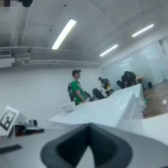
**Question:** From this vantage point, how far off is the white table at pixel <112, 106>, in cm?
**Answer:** 27.9 cm

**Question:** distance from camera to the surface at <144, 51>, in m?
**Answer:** 3.657 m

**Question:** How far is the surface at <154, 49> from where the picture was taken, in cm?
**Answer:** 320.2 cm

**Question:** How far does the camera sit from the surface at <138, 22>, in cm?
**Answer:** 306.2 cm

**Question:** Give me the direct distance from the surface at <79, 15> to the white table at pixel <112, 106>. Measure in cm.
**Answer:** 336.4 cm

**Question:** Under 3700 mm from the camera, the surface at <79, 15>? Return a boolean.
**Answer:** true

